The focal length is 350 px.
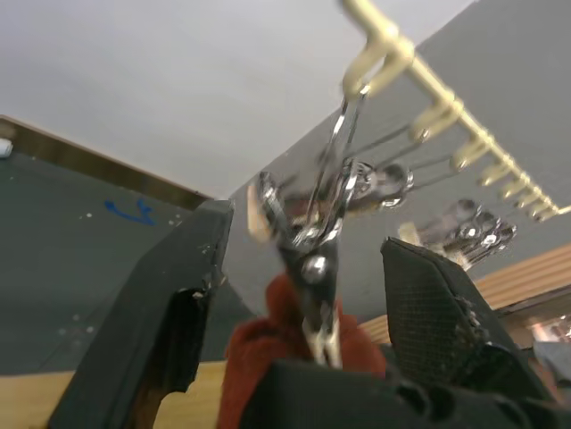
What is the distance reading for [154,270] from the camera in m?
0.066

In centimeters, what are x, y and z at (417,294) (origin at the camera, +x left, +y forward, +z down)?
(-3.2, 8.4, 1.9)

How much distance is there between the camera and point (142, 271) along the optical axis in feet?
0.214

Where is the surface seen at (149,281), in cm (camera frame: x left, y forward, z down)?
(2.5, 6.4, 1.2)

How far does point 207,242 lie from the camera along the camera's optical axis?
74 millimetres

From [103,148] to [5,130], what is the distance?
205 mm

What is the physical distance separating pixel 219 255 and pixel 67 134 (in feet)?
3.016

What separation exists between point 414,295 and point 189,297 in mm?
53

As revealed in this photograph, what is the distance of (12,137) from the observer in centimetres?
80.6

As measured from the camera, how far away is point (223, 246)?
7.8 centimetres

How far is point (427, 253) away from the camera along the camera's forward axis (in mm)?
88

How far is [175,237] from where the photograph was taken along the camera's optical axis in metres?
0.075

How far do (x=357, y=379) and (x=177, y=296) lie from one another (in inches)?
1.39

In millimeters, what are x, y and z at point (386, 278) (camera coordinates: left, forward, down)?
(-29, 100, 18)

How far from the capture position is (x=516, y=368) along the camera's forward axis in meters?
0.060

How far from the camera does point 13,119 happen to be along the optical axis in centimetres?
76.0

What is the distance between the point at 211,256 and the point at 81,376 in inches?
1.15
